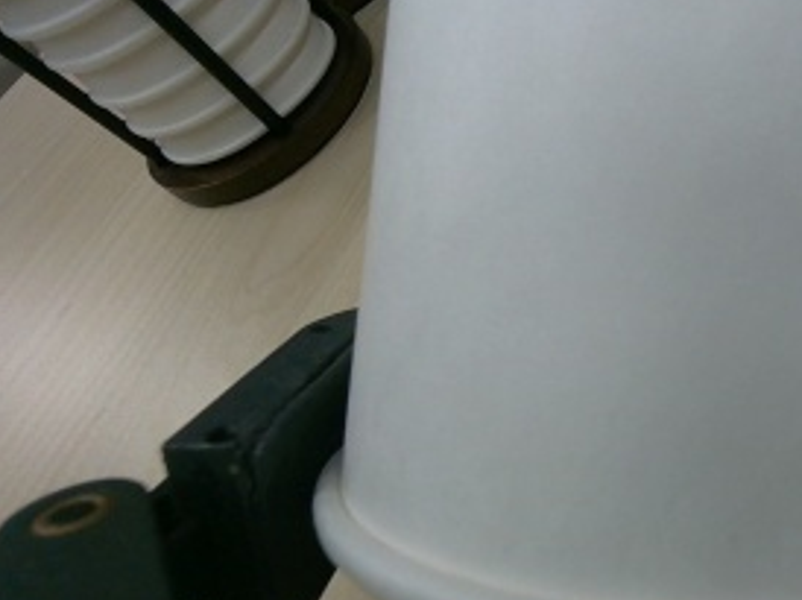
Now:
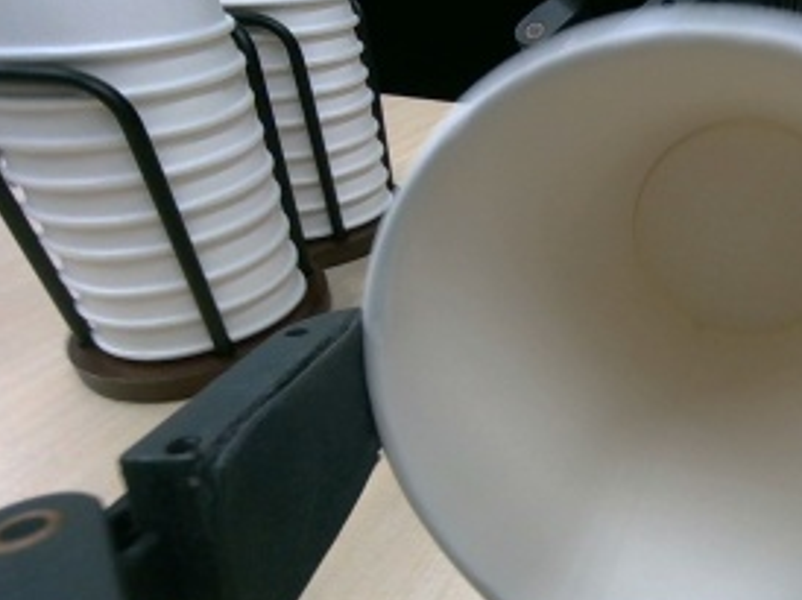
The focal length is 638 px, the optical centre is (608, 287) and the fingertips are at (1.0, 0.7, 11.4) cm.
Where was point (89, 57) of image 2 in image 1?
out of view
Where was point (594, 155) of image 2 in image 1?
out of view
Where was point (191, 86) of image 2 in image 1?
out of view
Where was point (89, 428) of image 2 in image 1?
[201, 239]
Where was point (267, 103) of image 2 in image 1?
out of view
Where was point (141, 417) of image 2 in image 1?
[239, 217]
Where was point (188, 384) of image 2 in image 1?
[262, 171]
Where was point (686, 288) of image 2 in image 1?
out of view
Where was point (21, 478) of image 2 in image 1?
[167, 295]
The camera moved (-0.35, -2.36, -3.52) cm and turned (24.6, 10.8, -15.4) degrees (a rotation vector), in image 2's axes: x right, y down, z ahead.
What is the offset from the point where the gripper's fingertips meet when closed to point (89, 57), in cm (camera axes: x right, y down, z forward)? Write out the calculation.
Same point in image 1: out of view, so can't triangulate
Estimated depth ≈ 20.1 cm
Right of the camera ≈ -16.6 cm
Down from the camera ≈ -7.4 cm
From the fingertips = (right, down, depth) − fingertips = (-16.6, -7.4, 20.1) − (1.0, 0.7, 11.4) = (-17.6, -8.1, 8.7) cm
Would closing now pinch that exact spot? no
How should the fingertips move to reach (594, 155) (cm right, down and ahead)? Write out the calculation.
Same point in image 1: out of view, so can't triangulate
Estimated depth ≈ 9.6 cm
Right of the camera = (x − centre x) × depth ÷ focal length = (594 − 608) × 9.6 ÷ 638 = -0.2 cm
Down from the camera = (y − centre y) × depth ÷ focal length = (155 − 287) × 9.6 ÷ 638 = -2.0 cm
From the fingertips = (right, down, depth) − fingertips = (-0.2, -2.0, 9.6) − (1.0, 0.7, 11.4) = (-1.2, -2.7, -1.8) cm
Would closing now pinch that exact spot? no
